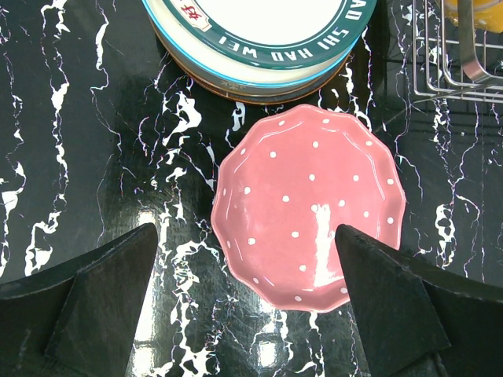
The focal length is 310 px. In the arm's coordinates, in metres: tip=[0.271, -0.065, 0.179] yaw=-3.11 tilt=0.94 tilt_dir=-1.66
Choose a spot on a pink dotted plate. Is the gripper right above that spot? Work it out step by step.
Pink dotted plate: at (308, 172)
Where the gripper would land: (227, 221)
Offset right in the image ≈ 0.081 m
Offset up in the image ≈ 0.048 m
Image right, in the arm's axes = (cos(yaw), sin(yaw)) = (cos(-3.11), sin(-3.11)) = (-1.000, -0.032)
Image up, in the arm's axes = (-sin(yaw), cos(yaw)) = (0.032, -1.000)
Move = offset right × image right + offset up × image up = 0.081 × (-1.000, -0.032) + 0.048 × (0.032, -1.000) = (-0.079, -0.051) m
Goal = tip + move = (0.271, -0.065) + (-0.079, -0.051) = (0.192, -0.116) m
Distance to move = √((-0.079)² + (-0.051)²) = 0.094 m
Lined up (within 0.02 m)? 0.094 ≥ 0.02, so no
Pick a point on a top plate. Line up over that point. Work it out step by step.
Top plate: at (277, 34)
Where the gripper would land: (227, 221)
Offset right in the image ≈ 0.035 m
Offset up in the image ≈ 0.156 m
Image right, in the arm's axes = (cos(yaw), sin(yaw)) = (cos(-3.11), sin(-3.11)) = (-1.000, -0.032)
Image up, in the arm's axes = (-sin(yaw), cos(yaw)) = (0.032, -1.000)
Move = offset right × image right + offset up × image up = 0.035 × (-1.000, -0.032) + 0.156 × (0.032, -1.000) = (-0.030, -0.157) m
Goal = tip + move = (0.271, -0.065) + (-0.030, -0.157) = (0.241, -0.222) m
Distance to move = √((-0.030)² + (-0.157)²) = 0.160 m
Lined up before the move (within 0.02 m)? 0.160 ≥ 0.02, so no
